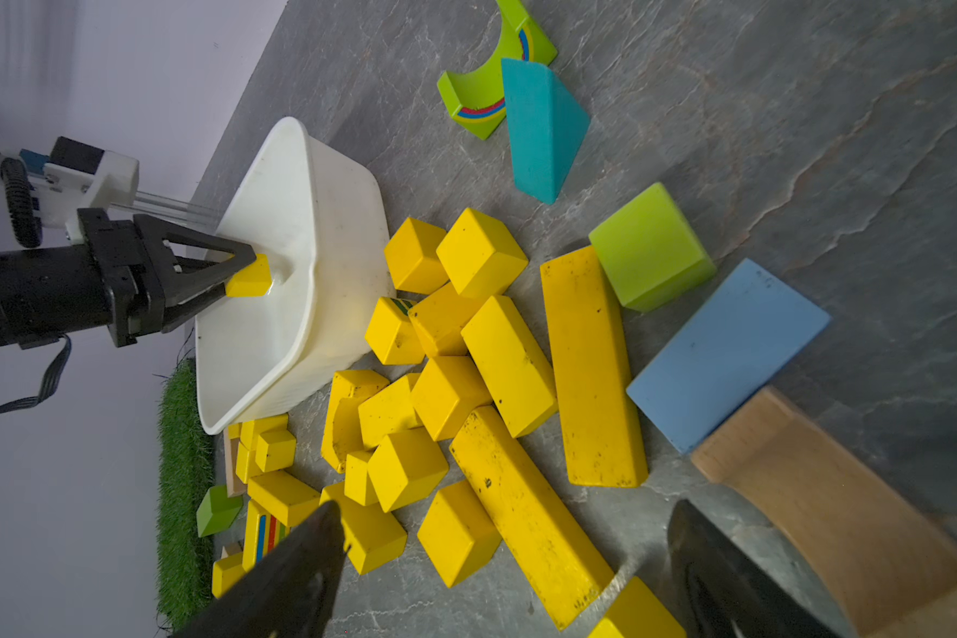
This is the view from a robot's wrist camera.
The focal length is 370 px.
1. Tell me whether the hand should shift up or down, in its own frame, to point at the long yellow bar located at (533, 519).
You'd move down.
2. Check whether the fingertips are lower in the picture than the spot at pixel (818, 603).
No.
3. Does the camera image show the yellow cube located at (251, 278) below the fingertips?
No.
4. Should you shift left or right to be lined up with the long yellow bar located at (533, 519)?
Going by the photo, right.
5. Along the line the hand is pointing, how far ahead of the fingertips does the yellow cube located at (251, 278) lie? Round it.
Roughly 23 centimeters ahead of the tips.
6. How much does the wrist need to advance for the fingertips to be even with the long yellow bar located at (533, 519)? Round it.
5 centimeters along the approach axis.
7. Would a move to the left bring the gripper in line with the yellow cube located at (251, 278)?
yes
